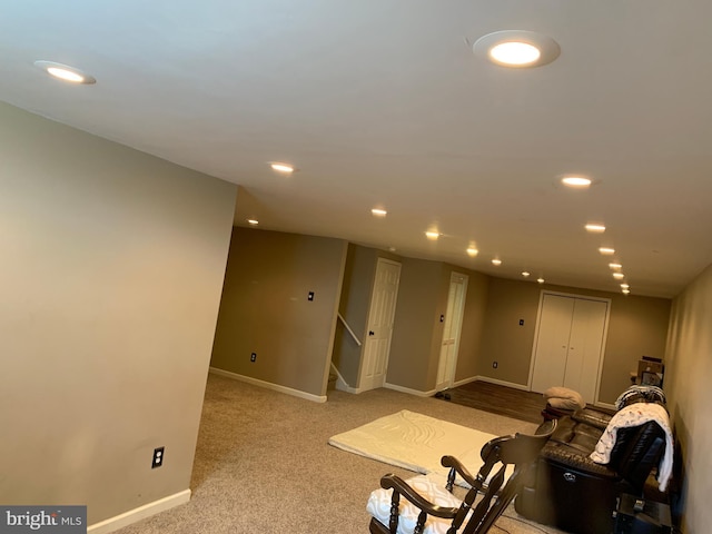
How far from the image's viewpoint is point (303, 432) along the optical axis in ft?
17.3

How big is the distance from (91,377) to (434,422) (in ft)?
14.7

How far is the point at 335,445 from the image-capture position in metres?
4.99

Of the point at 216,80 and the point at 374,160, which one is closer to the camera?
the point at 216,80

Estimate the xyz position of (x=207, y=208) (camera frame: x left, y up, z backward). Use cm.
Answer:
(94, 37, -330)

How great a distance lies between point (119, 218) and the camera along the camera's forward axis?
9.18ft

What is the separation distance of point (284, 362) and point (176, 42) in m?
5.78

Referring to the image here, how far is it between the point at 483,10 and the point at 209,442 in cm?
444

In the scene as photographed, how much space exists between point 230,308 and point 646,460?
17.4 feet

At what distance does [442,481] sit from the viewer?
14.7 feet

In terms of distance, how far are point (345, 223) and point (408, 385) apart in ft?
13.3

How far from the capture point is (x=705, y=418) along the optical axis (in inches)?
123

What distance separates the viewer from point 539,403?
9.02 m

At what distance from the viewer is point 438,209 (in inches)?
131

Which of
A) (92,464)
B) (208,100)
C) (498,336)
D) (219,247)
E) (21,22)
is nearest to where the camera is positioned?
(21,22)

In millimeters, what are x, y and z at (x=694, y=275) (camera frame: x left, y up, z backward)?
(-3204, -79, -4930)

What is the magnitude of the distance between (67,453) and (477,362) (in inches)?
355

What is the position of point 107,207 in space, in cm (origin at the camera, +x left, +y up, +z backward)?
(130, 31, -273)

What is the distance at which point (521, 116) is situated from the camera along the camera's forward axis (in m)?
1.51

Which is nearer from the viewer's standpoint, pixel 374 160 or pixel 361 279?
pixel 374 160

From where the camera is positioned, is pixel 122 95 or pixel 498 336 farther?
pixel 498 336

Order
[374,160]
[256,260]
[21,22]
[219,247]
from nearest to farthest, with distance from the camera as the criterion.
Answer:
[21,22] → [374,160] → [219,247] → [256,260]

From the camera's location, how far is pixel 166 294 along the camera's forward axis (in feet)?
10.2
